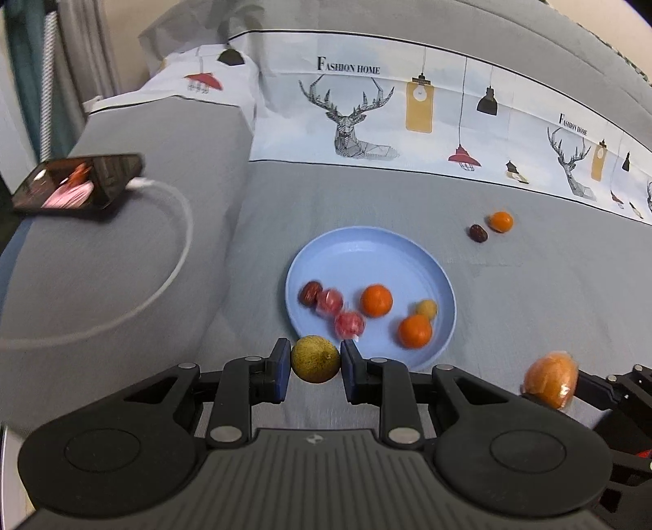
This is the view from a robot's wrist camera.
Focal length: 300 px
Tell me the distance from the camera to the surface at (233, 342). In inches, please. Digits only.
11.8
Find the real distance, not the image one, between the yellow-green round fruit at pixel (316, 359) and the round light-blue plastic plate at pixel (442, 285). In inches, please. Digits only.
10.8
Estimate the real-world distance between the surface at (86, 338) and the surface at (381, 315). In inches, please. Digits only.
11.4
In terms of distance to the camera, which is greater: the round light-blue plastic plate at pixel (442, 285) or the yellow-green round fruit at pixel (316, 359)?
round light-blue plastic plate
quick q: the surface at (542, 203) under 30 inches from the cam? True or false?
True.
Depth estimate for the surface at (547, 254), please. In inches, please. Digits only.
17.0
Is it more than 12 inches from the camera to the surface at (141, 246)? True or false?
False.
